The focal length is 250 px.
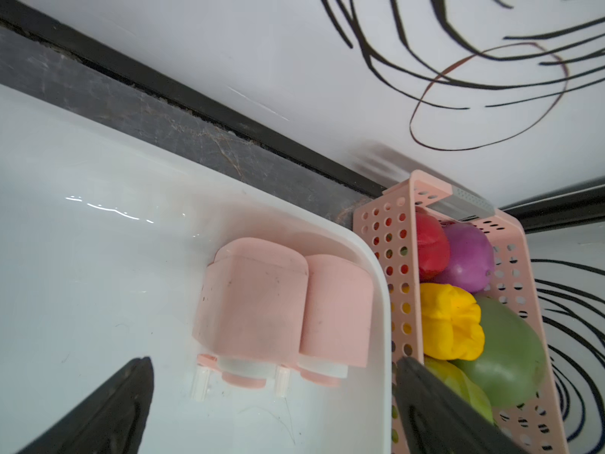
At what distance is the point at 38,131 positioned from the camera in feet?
0.377

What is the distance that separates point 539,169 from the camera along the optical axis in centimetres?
34.2

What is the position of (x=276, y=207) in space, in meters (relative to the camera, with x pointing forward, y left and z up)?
(0.171, 0.019, 0.012)

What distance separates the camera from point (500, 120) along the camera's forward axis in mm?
279

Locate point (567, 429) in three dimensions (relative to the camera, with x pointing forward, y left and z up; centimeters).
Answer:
(33.1, -30.1, -21.7)

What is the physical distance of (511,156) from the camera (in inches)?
12.72

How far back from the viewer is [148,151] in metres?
0.132

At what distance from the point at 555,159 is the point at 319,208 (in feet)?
0.909

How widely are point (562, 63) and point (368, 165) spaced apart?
175mm

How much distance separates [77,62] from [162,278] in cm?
17.4

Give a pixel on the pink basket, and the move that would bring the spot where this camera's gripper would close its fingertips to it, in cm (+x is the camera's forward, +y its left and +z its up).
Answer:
[401, 274], offset (13.4, -9.4, 1.2)

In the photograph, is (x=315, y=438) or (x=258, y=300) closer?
(x=258, y=300)

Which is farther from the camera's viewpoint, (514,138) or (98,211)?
(514,138)

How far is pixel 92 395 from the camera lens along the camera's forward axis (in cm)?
6.7

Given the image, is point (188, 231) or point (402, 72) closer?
point (188, 231)

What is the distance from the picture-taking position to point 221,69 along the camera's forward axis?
0.235 meters

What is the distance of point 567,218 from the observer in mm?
366

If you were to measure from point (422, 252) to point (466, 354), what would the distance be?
3.38 inches
